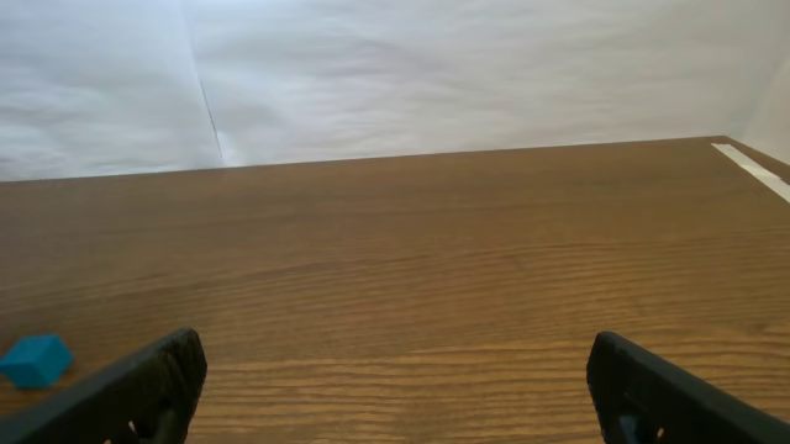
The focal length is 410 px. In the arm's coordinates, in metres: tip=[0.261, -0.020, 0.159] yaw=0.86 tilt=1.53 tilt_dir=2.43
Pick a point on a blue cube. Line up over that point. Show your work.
Blue cube: at (33, 364)
Where the gripper would land: below the picture
Gap right in the picture ≈ -0.269 m
Gap up in the picture ≈ 0.123 m
Picture right, in the arm's axes = (cos(yaw), sin(yaw)) = (cos(0.86), sin(0.86)) = (0.652, 0.758)
Picture up, in the arm's axes = (-sin(yaw), cos(yaw)) = (-0.758, 0.652)
Move = gap right × picture right + gap up × picture up = -0.269 × (0.652, 0.758) + 0.123 × (-0.758, 0.652) = (-0.269, -0.124) m
New position = tip + move = (0.261, -0.020) + (-0.269, -0.124) = (-0.008, -0.144) m
Distance to move = √((-0.269)² + (-0.124)²) = 0.296 m
Lined up already (within 0.02 m)? 0.296 ≥ 0.02, so no
